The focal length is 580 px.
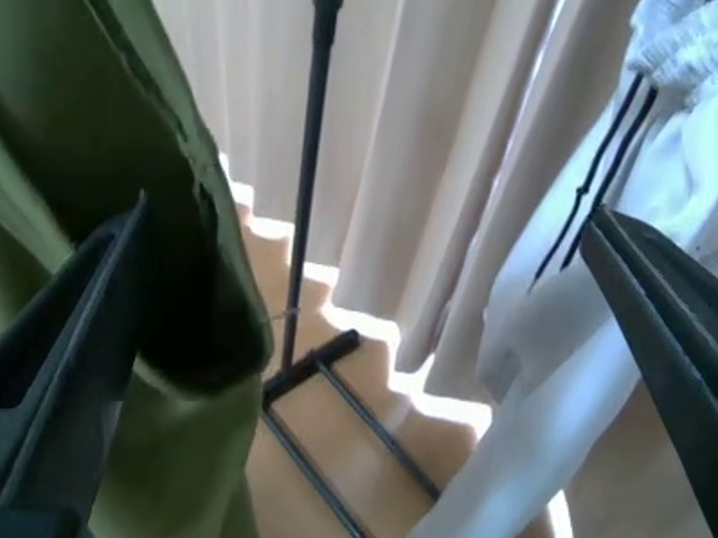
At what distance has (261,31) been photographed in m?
0.989

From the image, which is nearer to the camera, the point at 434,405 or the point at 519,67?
the point at 519,67

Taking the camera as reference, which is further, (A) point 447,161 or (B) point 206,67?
(B) point 206,67

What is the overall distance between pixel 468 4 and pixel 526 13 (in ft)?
0.227

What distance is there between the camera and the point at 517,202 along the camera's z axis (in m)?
0.828

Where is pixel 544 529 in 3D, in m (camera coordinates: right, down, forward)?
(0.326, 0.459, 1.057)

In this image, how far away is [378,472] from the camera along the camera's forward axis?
1095 mm

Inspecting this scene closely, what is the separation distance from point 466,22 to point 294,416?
2.561 feet

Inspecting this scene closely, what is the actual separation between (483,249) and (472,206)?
7.0 cm

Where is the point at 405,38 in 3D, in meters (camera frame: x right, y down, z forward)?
(0.065, -0.323, 0.812)

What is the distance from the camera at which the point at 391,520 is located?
104.1 centimetres

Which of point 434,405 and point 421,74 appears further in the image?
point 434,405

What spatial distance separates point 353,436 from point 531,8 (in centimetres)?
80.5

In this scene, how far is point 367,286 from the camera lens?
121.5 cm

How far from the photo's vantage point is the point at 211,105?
4.288ft

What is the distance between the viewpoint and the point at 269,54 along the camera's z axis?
101.8 cm

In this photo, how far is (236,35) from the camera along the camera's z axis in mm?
1047

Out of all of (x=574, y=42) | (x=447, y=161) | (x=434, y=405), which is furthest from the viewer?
(x=434, y=405)

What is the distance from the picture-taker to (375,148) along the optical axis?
3.221 ft

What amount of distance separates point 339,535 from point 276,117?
771mm

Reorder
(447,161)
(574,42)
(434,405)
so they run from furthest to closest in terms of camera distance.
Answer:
(434,405) → (447,161) → (574,42)

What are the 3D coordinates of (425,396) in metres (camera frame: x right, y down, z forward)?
(0.135, 0.259, 1.208)

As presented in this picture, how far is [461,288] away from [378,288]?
0.247 m
